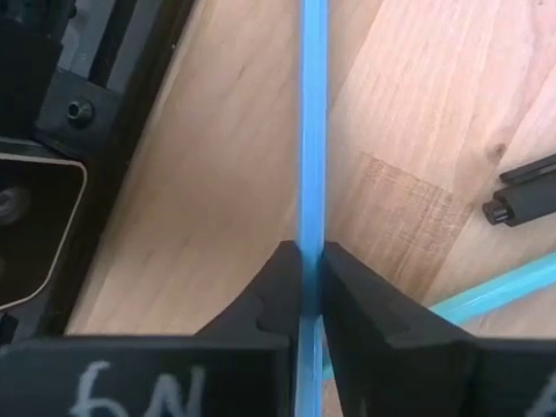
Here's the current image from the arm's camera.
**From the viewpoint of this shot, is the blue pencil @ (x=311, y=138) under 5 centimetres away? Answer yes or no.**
no

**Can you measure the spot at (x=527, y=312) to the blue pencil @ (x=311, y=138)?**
7.5 centimetres

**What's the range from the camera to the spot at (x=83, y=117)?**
10.0 centimetres

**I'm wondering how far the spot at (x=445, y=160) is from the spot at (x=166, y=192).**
7.9 centimetres

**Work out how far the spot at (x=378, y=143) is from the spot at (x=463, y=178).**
2.5 centimetres

